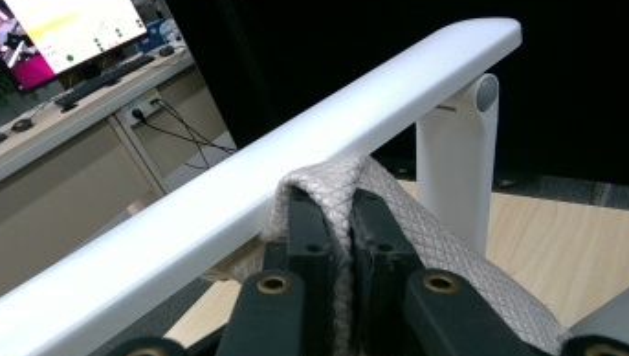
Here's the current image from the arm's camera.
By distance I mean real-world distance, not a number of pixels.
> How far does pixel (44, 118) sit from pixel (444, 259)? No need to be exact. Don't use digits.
One hundred seventy-two centimetres.
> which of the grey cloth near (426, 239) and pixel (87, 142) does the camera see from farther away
Pixel (87, 142).
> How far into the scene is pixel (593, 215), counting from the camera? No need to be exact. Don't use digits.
Forty-five centimetres.
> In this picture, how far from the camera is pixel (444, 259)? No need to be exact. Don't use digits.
Eleven centimetres.
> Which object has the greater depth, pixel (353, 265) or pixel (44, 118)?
Pixel (44, 118).
